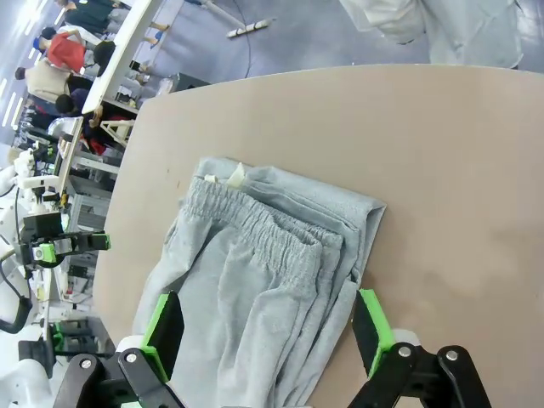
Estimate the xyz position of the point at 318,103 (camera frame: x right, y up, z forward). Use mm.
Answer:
(53, 124, 335)

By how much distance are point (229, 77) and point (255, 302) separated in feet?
7.077

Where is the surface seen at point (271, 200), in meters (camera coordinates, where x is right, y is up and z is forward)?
(-0.001, 0.013, 0.340)

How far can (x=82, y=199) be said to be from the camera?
207.9cm

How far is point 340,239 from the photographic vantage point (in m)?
0.267

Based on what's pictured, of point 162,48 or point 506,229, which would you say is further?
point 162,48

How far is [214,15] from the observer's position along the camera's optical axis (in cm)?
261.0

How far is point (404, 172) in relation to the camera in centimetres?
25.1

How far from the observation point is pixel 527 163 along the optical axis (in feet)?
0.578

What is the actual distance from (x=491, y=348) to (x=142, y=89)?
4.103 metres

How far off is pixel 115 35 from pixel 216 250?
4299 millimetres

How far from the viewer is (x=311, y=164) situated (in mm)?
324

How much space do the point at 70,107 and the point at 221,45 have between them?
60.39 inches

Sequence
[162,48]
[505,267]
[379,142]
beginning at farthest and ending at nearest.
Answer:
[162,48] > [379,142] > [505,267]

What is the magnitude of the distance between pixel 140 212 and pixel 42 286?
222.7 cm

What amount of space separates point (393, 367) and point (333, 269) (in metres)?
0.181

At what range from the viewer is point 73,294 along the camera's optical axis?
231.7 cm

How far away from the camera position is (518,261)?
6.77 inches

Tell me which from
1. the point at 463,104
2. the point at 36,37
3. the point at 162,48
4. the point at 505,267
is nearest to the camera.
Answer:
the point at 505,267

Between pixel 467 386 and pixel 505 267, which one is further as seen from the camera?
pixel 505 267

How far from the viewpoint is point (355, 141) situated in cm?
29.1

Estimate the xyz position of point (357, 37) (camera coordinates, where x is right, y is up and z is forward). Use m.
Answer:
(0.442, 0.904, 1.381)

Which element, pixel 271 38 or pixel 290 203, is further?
pixel 271 38
